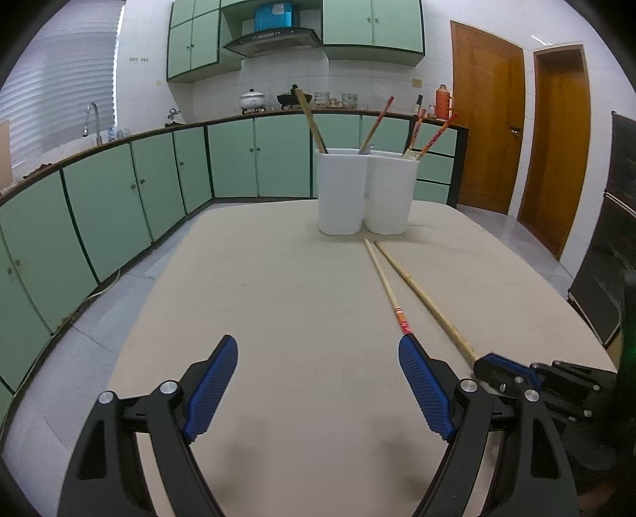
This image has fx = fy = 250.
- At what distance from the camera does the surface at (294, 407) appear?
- Approximately 15 centimeters.
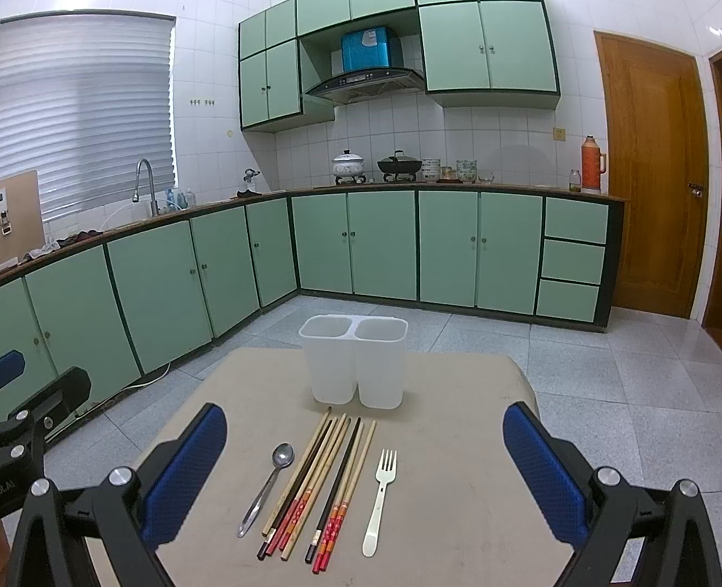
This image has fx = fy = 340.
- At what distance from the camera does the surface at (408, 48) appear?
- Approximately 199 centimeters.
